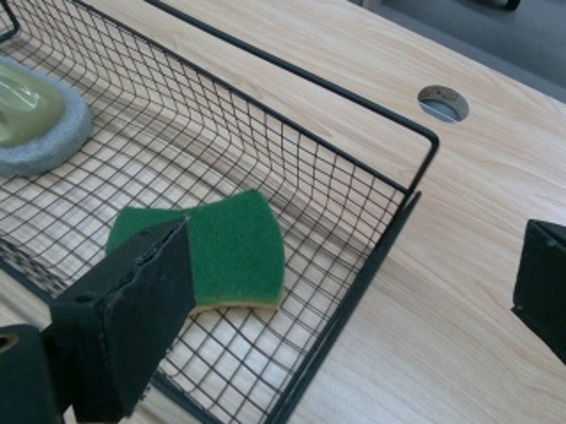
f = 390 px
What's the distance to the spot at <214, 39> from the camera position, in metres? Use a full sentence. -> From the viewpoint of this photo, the spot at <214, 39> is 0.373 metres away.
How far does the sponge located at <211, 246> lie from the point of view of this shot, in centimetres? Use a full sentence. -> Seen from the camera, the sponge located at <211, 246> lies at a depth of 23.1 centimetres.
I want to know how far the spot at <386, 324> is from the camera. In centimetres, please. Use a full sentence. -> The spot at <386, 324> has a depth from the camera of 23.7 centimetres.
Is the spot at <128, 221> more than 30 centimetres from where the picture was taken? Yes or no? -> No.
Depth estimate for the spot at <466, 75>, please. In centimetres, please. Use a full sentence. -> The distance between the lens and the spot at <466, 75> is 37.0 centimetres.
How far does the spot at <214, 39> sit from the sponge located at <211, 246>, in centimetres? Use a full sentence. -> The sponge located at <211, 246> and the spot at <214, 39> are 23.4 centimetres apart.
